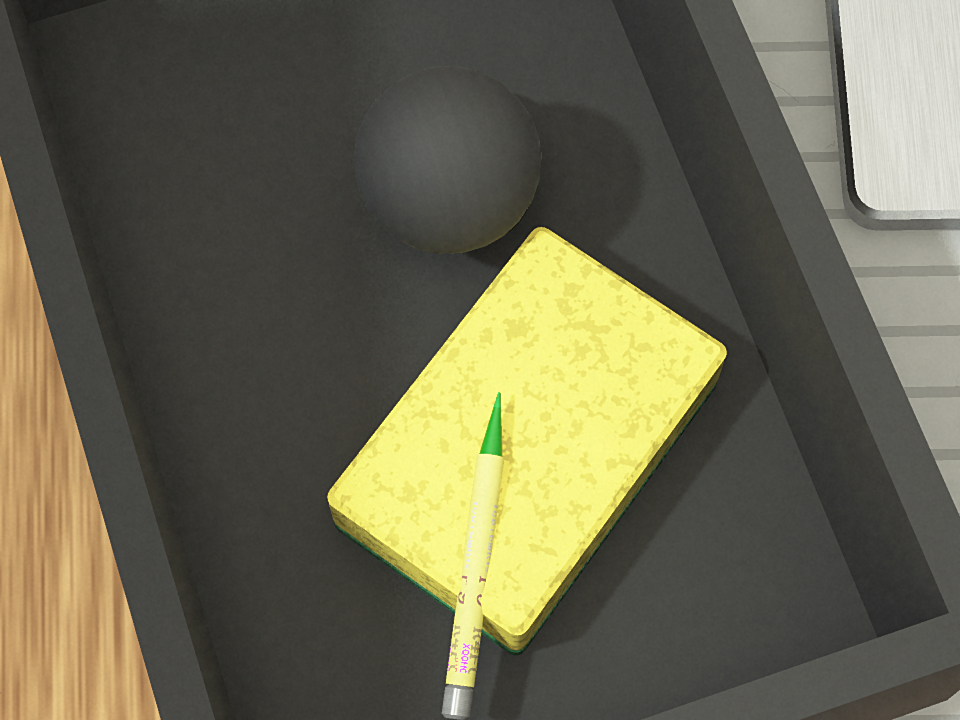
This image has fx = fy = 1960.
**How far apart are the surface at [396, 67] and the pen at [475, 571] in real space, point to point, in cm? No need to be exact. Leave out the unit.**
17

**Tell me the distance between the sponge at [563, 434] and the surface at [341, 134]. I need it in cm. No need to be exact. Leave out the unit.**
13

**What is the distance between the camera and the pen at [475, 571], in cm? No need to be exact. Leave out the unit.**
52

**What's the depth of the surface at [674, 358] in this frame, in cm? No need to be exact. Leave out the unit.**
54

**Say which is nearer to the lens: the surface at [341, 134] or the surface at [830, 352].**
surface at [830, 352]

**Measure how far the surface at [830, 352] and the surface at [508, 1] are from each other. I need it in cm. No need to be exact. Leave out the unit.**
18

